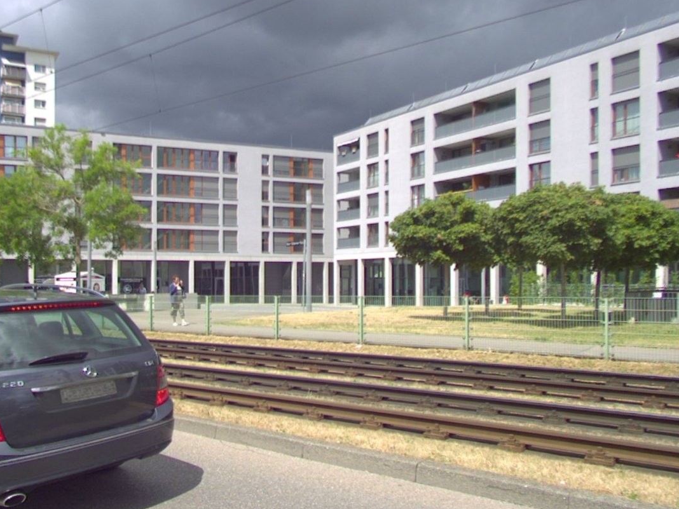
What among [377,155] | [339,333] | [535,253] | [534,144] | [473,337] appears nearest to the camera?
[473,337]

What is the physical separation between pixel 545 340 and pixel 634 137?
31077 millimetres

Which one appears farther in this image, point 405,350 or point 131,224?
point 131,224

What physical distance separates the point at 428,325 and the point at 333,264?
45798 mm

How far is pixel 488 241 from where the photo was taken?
70.8 ft

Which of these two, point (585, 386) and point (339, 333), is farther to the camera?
point (339, 333)

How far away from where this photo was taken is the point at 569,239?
19112mm

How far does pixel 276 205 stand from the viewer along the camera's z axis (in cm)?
7022

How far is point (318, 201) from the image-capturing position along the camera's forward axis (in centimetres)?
7321

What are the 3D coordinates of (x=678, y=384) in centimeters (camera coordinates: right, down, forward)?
(474, 181, 997)

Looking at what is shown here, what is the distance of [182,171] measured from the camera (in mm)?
64819

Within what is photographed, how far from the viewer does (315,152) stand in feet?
240

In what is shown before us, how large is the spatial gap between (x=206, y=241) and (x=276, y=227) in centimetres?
845

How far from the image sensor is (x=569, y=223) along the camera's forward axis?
19.0 m

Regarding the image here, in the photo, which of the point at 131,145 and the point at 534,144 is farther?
the point at 131,145

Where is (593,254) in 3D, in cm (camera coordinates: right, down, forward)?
(719, 3, 1987)

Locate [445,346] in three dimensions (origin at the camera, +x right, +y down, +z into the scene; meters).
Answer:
(2.19, 1.91, 14.04)

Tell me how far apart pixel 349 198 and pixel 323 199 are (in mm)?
8134

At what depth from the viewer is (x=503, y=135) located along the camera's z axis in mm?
51914

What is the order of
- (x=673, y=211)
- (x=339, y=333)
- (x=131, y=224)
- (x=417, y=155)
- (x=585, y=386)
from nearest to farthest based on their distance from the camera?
(x=585, y=386) < (x=339, y=333) < (x=673, y=211) < (x=131, y=224) < (x=417, y=155)

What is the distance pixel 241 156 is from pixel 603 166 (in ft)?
121

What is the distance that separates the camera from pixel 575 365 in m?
11.8

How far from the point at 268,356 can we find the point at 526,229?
9373 mm
